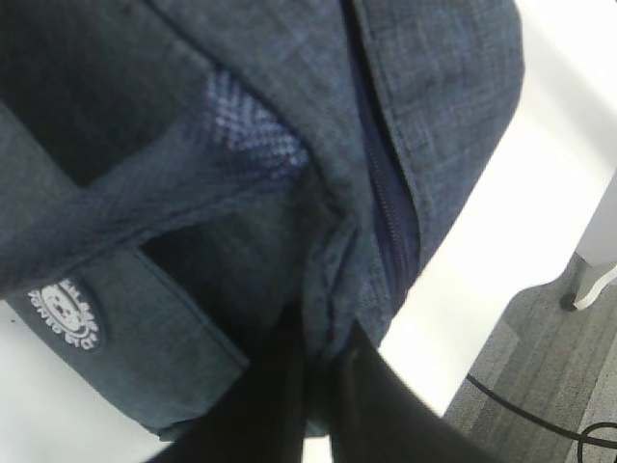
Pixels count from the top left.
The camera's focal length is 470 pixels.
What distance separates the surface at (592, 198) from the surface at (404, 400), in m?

0.385 m

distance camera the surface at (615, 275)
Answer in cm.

150.1 cm

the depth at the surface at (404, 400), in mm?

79 mm

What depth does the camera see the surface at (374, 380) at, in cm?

8.4 cm

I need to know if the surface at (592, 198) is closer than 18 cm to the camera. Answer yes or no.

no

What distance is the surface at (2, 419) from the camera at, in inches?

7.4 in

